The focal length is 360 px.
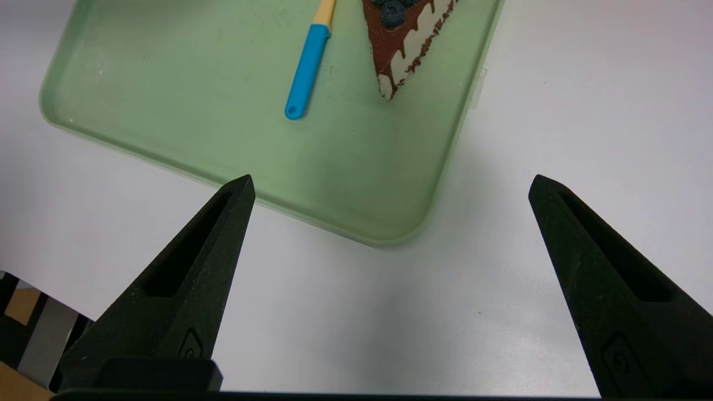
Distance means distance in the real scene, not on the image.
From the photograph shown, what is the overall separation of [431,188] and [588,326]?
6.59 inches

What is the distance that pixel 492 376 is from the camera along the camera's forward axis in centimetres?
22.2

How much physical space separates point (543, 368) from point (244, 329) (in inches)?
7.96

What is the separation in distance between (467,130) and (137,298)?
224 millimetres

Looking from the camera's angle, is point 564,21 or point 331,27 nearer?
point 564,21

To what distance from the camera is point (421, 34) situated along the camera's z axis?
0.784ft

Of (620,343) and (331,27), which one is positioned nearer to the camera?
(620,343)

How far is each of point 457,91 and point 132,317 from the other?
238 mm

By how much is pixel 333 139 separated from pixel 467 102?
3.88 inches

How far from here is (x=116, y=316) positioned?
0.067 metres

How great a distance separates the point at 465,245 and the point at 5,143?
446 mm

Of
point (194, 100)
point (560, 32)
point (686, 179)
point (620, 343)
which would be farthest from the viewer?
point (194, 100)

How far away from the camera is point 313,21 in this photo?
0.273 metres

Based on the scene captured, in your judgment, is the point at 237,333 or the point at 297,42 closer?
the point at 237,333

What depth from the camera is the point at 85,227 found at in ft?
1.043

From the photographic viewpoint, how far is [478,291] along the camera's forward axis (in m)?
0.232

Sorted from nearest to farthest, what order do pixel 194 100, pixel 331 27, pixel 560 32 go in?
1. pixel 560 32
2. pixel 331 27
3. pixel 194 100

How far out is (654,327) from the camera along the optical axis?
0.215 feet

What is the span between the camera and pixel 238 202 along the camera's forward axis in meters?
0.104

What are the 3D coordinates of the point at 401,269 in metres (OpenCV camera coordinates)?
(0.028, 0.045, 0.246)

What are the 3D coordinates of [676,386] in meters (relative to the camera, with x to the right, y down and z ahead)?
(0.053, 0.031, 0.060)

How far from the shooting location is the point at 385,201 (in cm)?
25.4

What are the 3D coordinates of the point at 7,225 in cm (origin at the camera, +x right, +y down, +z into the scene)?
(-33.5, 2.1, 34.1)
